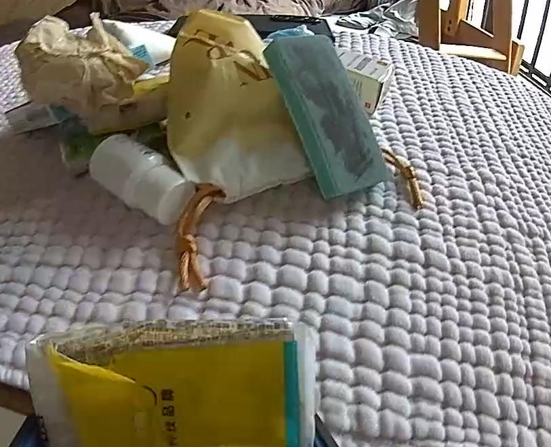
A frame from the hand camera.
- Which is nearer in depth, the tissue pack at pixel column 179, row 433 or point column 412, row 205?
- The tissue pack at pixel column 179, row 433 is nearer.
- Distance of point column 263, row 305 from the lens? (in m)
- 0.177 m.
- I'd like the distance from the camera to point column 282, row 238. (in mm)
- Around 205 mm.
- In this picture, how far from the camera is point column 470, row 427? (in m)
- Roughly 0.142 m.
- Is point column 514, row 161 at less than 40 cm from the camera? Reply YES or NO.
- YES
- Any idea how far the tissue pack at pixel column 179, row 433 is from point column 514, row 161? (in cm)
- Around 30.3 cm.
